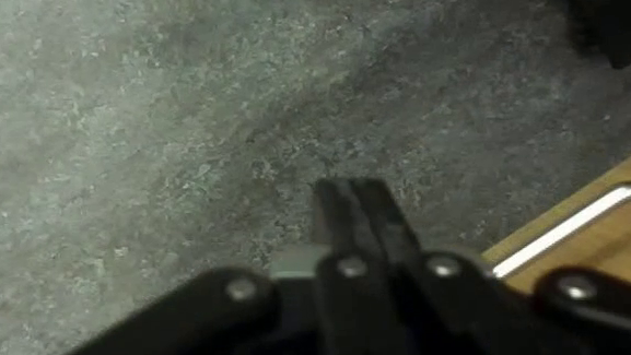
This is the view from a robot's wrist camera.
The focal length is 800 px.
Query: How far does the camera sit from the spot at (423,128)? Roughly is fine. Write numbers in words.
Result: one thousand one hundred thirty-six millimetres
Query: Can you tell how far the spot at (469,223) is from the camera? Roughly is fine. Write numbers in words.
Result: one thousand one hundred seventy-five millimetres
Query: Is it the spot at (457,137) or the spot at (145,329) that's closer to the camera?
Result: the spot at (145,329)
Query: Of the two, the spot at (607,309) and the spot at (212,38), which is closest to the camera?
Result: the spot at (607,309)
